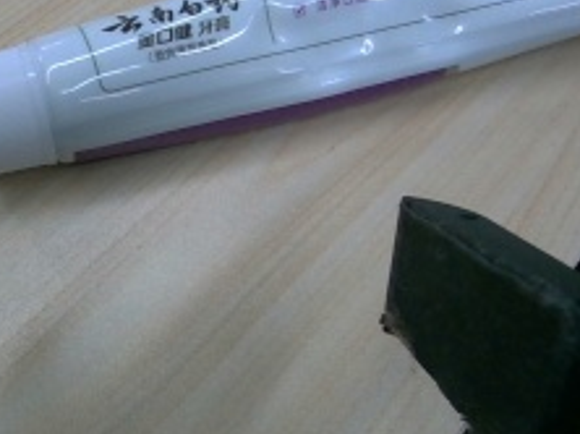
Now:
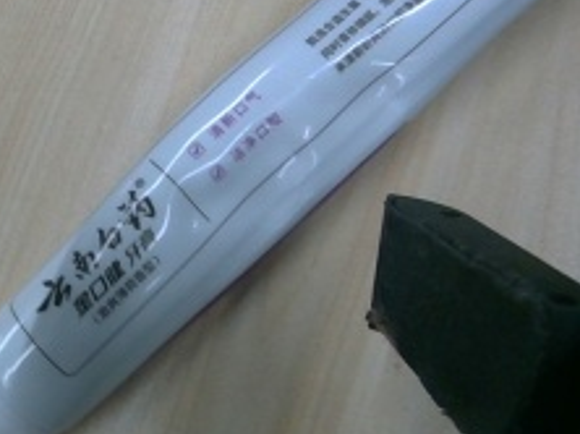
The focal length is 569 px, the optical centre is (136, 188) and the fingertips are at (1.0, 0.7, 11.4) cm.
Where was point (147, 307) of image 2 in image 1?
[197, 75]
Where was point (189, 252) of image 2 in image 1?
[249, 55]
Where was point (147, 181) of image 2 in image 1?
out of view
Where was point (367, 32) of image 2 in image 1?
out of view
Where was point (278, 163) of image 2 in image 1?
[347, 34]
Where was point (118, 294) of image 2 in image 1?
[178, 49]
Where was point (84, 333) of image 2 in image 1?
[136, 63]
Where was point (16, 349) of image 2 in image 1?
[72, 51]
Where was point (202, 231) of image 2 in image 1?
[266, 47]
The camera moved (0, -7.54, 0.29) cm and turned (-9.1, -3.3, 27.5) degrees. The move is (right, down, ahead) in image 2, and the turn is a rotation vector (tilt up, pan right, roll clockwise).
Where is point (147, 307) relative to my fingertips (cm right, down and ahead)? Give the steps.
Same point in image 1: (197, 75)
Lens distortion: small
Without the rotation = (197, 75) rotated by (9.1, 3.3, -27.5) degrees = (148, -45)
Disparity in y = -45 - 307 = -352 px
Pixels from centre = -45 - 188 = -233 px
Depth = (focal length × move down - pixels from centre × move ahead) / disparity = (569 × (-7.54) - (-233) × 0.29) / (-352) = (-4290.26 - (-67.57)) / (-352) = -4222.69 / (-352) = 12.0 cm
Right of the camera = (x - centre x) × depth / focal length = (147 - 136) × 12.0 / 569 = 0.2 cm
Down from the camera = (y - centre y) × depth / focal length = (307 - 188) × 12.0 / 569 = 2.5 cm
From the fingertips = (right, down, depth) - fingertips = (0.2, 2.5, 12.0) - (1.0, 0.7, 11.4) = (-0.8, 1.8, 0.6) cm
Between the fingers? no
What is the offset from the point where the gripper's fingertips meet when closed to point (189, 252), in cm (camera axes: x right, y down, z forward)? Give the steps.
Same point in image 1: (249, 55)
Lens distortion: small
Without the rotation = (249, 55) rotated by (9.1, 3.3, -27.5) degrees = (188, -92)
Disparity in y = -92 - 252 = -344 px
Pixels from centre = -92 - 188 = -280 px
Depth = (focal length × move down - pixels from centre × move ahead) / disparity = (569 × (-7.54) - (-280) × 0.29) / (-344) = (-4290.26 - (-81.2)) / (-344) = -4209.06 / (-344) = 12.2 cm
Right of the camera = (x - centre x) × depth / focal length = (189 - 136) × 12.2 / 569 = 1.1 cm
Down from the camera = (y - centre y) × depth / focal length = (252 - 188) × 12.2 / 569 = 1.4 cm
From the fingertips = (right, down, depth) - fingertips = (1.1, 1.4, 12.2) - (1.0, 0.7, 11.4) = (0.1, 0.7, 0.8) cm
Between the fingers? maybe
